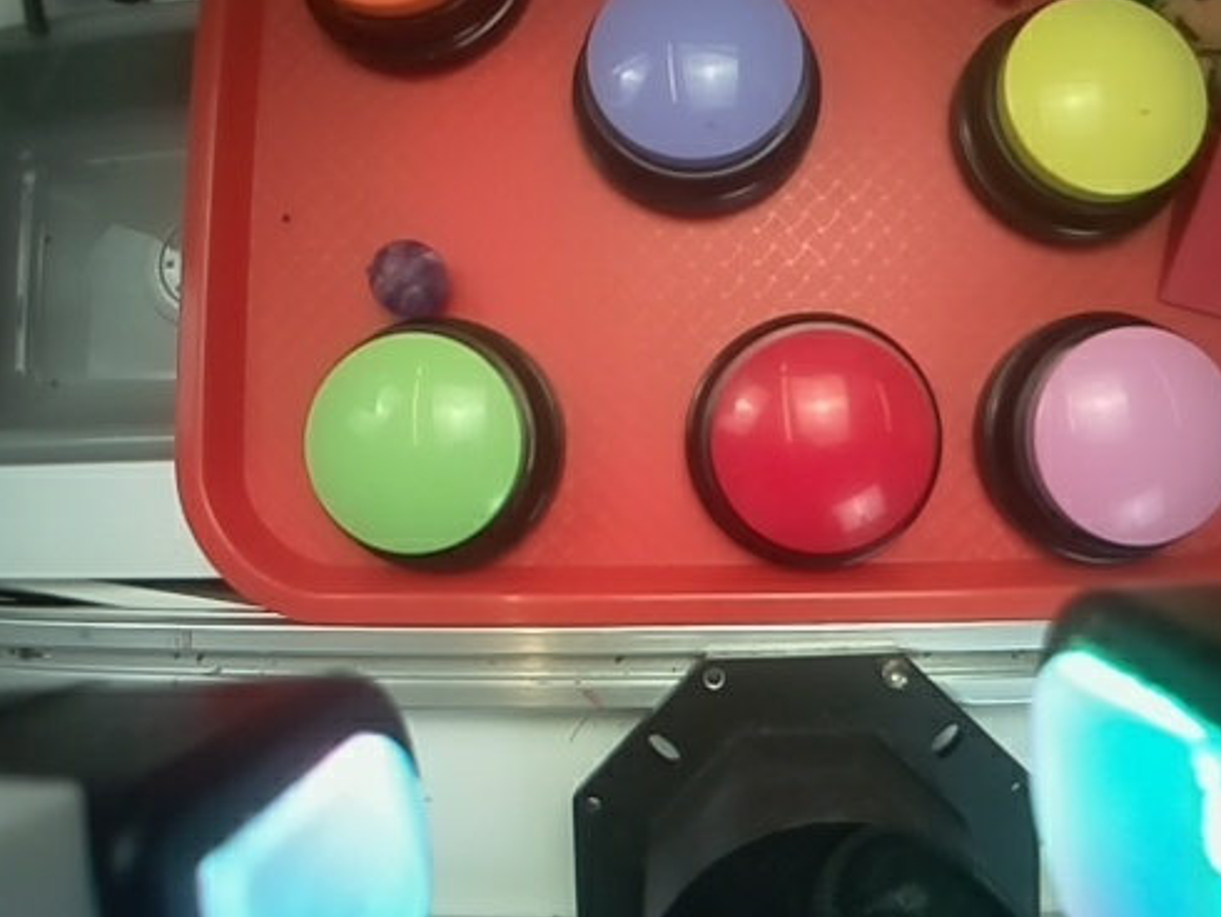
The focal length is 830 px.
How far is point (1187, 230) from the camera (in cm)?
28.6
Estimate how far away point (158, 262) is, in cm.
29.9
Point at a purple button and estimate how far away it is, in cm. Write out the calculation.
Location: (698, 46)
Endpoints: (586, 64), (803, 64)
Size in the image = 803 - 586 = 217 px
Real size ≈ 7.0 cm
Distance from the camera = focal length × real size / size in the image = 830 × 7.0 / 217 = 26.8 cm
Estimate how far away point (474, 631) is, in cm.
28.1
